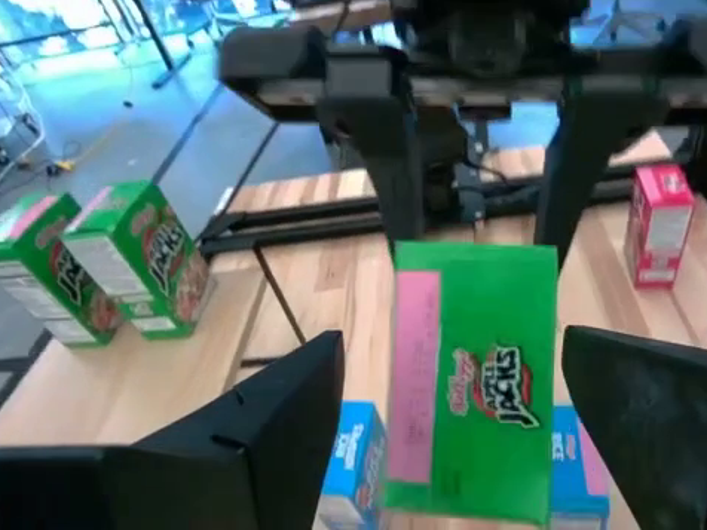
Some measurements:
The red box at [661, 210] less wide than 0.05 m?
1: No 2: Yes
1
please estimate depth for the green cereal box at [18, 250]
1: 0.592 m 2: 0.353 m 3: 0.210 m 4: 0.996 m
2
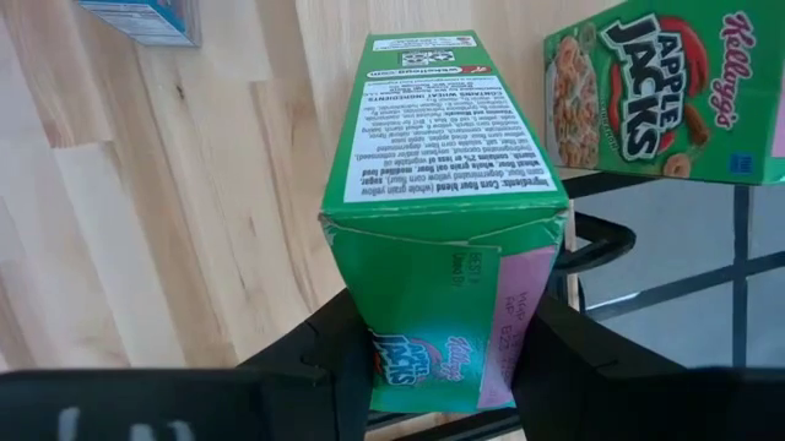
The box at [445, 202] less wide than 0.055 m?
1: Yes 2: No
1
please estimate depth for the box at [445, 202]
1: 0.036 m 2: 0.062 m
2
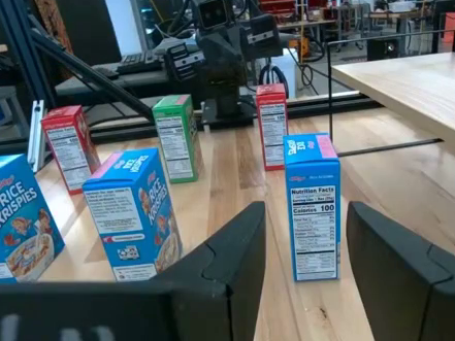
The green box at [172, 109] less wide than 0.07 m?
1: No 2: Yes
2
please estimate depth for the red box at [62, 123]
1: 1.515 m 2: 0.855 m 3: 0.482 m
3
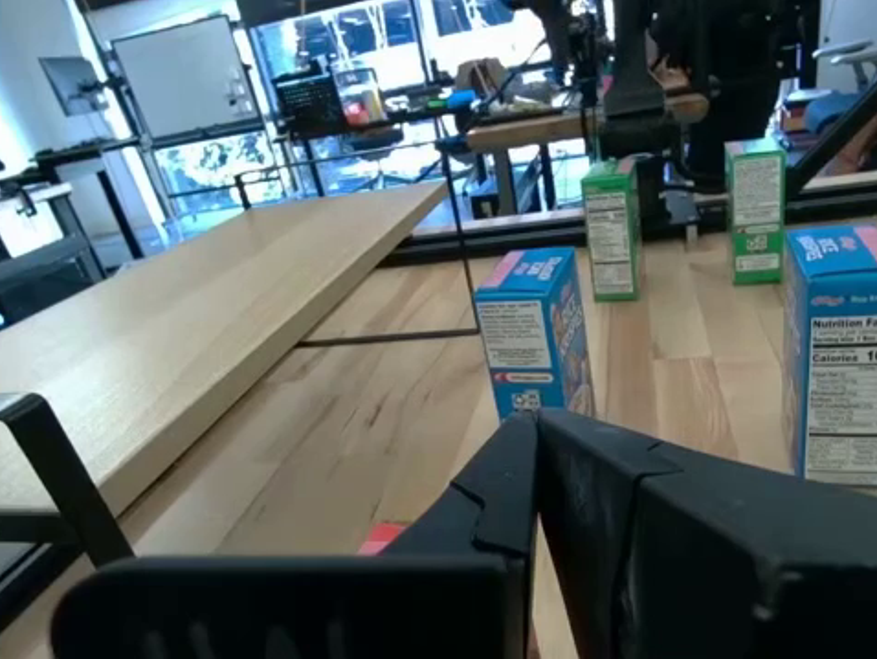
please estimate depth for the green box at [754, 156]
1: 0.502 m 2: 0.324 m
1
